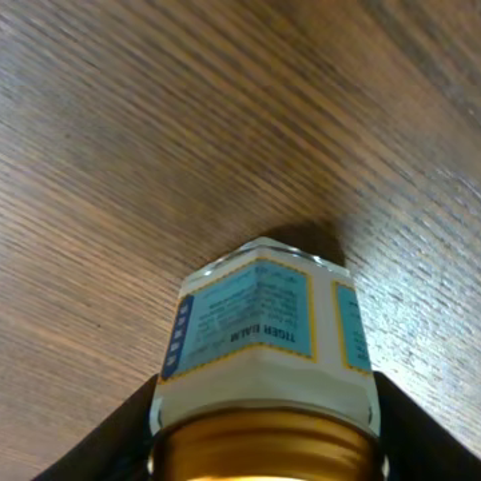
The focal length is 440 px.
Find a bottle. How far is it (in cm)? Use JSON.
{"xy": [263, 412], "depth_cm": 6.3}
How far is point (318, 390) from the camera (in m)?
0.069
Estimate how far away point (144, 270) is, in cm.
10.3
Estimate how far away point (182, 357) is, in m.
0.079
